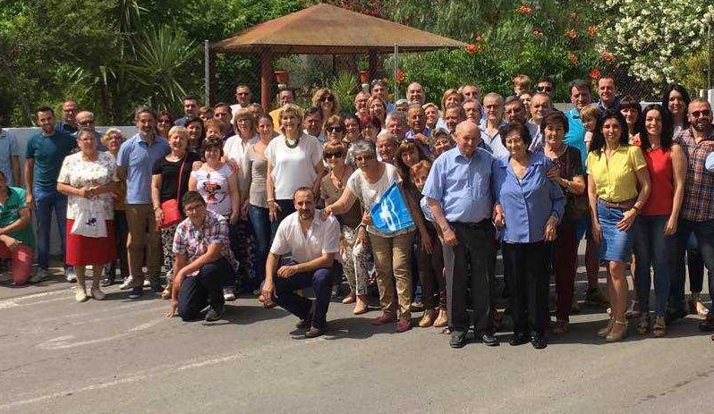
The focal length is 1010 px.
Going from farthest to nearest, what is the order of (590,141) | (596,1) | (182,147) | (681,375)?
(596,1) > (182,147) > (590,141) > (681,375)

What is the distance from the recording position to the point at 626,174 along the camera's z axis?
25.3 feet

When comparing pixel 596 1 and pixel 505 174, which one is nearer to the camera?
pixel 505 174

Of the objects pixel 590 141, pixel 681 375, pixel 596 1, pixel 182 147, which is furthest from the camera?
pixel 596 1

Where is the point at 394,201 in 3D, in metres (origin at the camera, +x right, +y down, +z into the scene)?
(0.31, -0.05, 8.49)

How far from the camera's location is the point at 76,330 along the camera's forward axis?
28.7 ft

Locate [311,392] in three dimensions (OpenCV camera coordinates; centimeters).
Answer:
(-30, 122, 667)

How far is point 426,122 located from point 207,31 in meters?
14.5

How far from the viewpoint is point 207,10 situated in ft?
78.4

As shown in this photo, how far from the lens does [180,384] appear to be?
6911 millimetres

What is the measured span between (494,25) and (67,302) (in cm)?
1917

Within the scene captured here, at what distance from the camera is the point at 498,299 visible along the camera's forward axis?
29.6 ft

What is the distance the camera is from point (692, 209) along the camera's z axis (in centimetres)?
791

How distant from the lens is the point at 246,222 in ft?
32.8

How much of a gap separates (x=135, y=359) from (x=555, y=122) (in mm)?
3772

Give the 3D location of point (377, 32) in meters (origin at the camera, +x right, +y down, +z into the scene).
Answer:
(0.34, -2.93, 16.99)

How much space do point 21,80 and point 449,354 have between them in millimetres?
11459

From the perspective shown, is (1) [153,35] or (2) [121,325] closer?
(2) [121,325]

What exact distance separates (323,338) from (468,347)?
1.20 meters

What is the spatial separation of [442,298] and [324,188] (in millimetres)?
1581

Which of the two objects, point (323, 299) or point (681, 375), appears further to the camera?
point (323, 299)

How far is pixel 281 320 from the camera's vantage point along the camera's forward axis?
348 inches

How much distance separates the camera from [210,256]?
28.9ft
